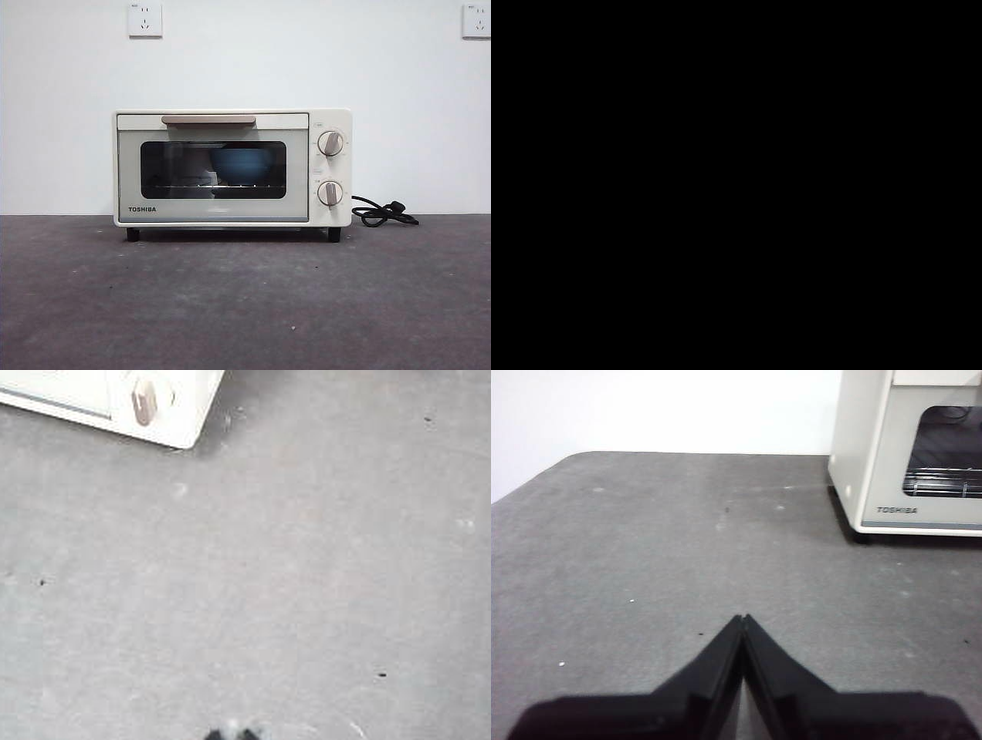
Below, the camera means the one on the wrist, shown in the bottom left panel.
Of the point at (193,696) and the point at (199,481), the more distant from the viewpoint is the point at (199,481).
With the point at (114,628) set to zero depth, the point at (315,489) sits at eight centimetres.
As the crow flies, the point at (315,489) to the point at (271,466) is four centimetres.
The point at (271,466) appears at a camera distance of fifty-eight centimetres.
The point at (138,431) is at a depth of fifty-four centimetres.
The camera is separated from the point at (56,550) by fifty-two centimetres.
